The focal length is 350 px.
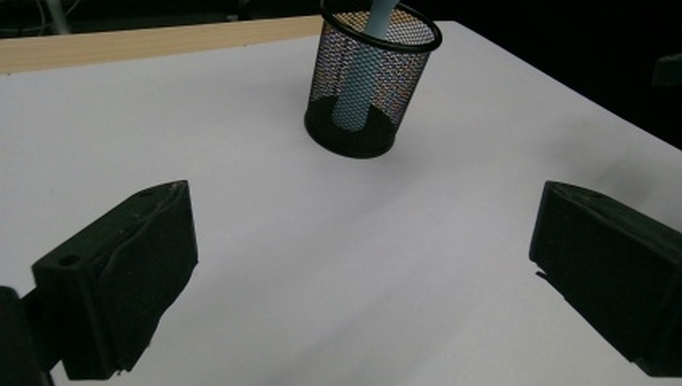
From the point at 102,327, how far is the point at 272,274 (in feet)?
0.479

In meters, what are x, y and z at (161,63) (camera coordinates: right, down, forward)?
(-0.165, -0.119, 0.319)

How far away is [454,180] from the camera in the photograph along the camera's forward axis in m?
0.299

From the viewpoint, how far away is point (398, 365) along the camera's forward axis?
183mm

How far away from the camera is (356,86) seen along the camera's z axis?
244 millimetres

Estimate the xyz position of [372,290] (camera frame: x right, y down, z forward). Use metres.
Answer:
(0.019, 0.058, 0.210)

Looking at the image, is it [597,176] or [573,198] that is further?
[597,176]

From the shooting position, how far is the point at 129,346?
0.212ft

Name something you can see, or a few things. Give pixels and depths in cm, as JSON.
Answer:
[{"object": "cup", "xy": [370, 79], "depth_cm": 23.9}]

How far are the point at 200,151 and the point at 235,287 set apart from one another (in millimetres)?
113

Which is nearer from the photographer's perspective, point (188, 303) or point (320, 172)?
point (188, 303)

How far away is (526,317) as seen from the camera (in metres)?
0.221

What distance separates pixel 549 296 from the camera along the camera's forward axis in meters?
0.236

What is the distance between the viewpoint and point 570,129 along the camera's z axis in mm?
414

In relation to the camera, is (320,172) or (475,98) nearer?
(320,172)

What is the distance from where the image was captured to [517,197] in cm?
30.2

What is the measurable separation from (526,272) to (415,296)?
0.092 meters

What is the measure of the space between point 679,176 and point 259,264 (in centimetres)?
47.9
